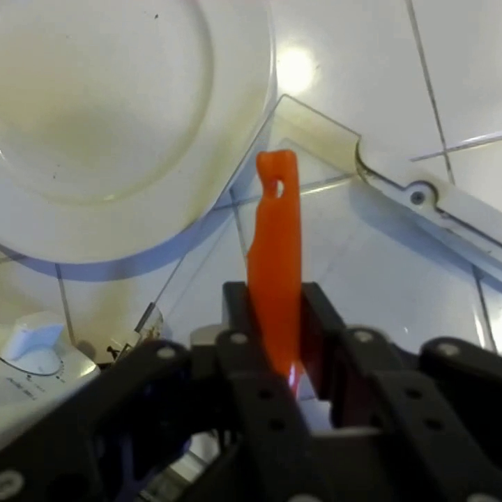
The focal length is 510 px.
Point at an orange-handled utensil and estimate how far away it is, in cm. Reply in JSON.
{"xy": [277, 231], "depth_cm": 15.9}
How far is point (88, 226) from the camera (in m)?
0.286
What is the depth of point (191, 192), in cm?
27.5
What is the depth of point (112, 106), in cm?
29.2
